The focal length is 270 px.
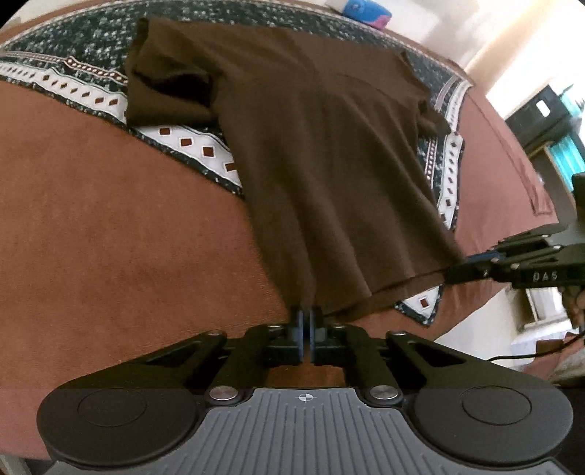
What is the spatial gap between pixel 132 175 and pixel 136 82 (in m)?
0.083

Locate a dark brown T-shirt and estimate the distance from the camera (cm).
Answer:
(329, 154), 19.5 cm

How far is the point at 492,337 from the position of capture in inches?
45.40

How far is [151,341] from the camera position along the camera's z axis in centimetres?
12.6

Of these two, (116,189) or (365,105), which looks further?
(365,105)

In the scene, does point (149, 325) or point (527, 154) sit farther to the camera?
point (527, 154)

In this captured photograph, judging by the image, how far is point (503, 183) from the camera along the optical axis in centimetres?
38.4

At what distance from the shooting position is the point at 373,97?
0.784 ft

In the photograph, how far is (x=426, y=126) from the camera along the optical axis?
0.952 ft

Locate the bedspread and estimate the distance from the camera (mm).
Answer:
[110,238], 135 mm

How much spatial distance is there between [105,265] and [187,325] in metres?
0.061

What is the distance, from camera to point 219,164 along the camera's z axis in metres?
0.180

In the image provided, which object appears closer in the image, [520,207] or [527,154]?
[520,207]

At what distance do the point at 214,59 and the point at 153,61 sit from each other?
0.053 m

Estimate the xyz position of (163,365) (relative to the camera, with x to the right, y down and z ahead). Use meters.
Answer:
(-0.044, 0.036, 0.072)

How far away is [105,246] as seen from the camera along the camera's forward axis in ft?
0.434

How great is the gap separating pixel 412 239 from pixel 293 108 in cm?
13.9

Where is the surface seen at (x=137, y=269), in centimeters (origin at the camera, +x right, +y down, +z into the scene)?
(-9.5, 1.1, 13.6)

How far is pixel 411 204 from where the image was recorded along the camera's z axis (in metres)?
0.205
